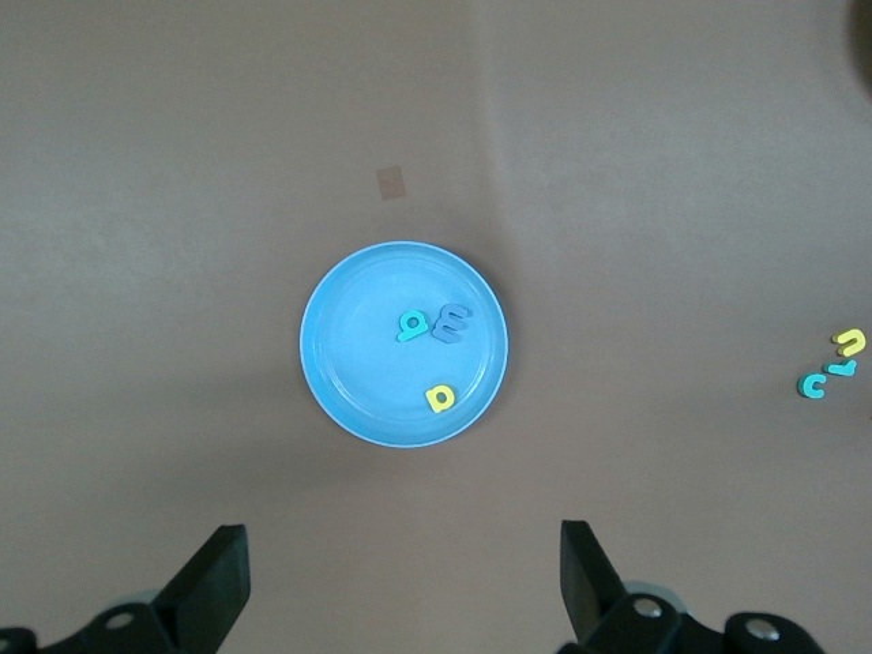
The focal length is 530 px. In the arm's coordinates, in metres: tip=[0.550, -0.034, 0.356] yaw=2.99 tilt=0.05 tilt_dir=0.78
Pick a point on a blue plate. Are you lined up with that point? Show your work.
Blue plate: at (371, 378)
Going straight down, the gripper lands at: (441, 348)
Offset right in the picture ≈ -0.071 m
Offset up in the picture ≈ -0.028 m
Picture right, in the arm's axes = (cos(yaw), sin(yaw)) = (cos(2.99), sin(2.99)) = (-0.989, 0.151)
Picture up, in the arm's axes = (-sin(yaw), cos(yaw)) = (-0.151, -0.989)
Move = offset right × picture right + offset up × picture up = -0.071 × (-0.989, 0.151) + (-0.028) × (-0.151, -0.989) = (0.074, 0.017) m
New position = tip + move = (0.550, -0.034) + (0.074, 0.017) = (0.624, -0.017) m
Length of the move = √(0.074² + 0.017²) = 0.076 m
Lined up (within 0.02 m)? 0.076 ≥ 0.02, so no
